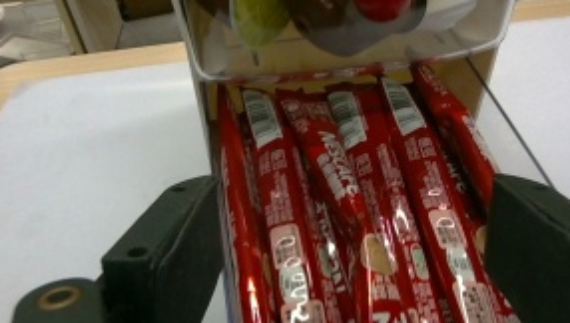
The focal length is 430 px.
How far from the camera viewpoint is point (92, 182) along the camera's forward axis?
28.0 cm

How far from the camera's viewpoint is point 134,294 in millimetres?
69

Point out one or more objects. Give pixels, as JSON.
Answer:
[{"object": "clear tray", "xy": [509, 136]}]

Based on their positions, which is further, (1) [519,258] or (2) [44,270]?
(2) [44,270]

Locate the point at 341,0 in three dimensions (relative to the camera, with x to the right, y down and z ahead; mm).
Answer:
(18, -51, 136)

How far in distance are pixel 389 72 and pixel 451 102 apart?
40 mm

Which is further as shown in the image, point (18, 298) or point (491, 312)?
point (18, 298)

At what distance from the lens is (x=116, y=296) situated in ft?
0.227

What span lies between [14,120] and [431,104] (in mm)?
303

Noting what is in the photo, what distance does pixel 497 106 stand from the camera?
309mm

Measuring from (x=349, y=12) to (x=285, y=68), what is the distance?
0.034 meters

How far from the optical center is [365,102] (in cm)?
20.2

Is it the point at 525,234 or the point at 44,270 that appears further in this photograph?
the point at 44,270

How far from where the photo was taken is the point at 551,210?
0.077 meters

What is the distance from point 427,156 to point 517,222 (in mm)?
96

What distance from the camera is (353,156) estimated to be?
18.4 cm

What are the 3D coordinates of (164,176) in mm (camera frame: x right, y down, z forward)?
(-75, 10, 279)

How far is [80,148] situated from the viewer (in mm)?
306
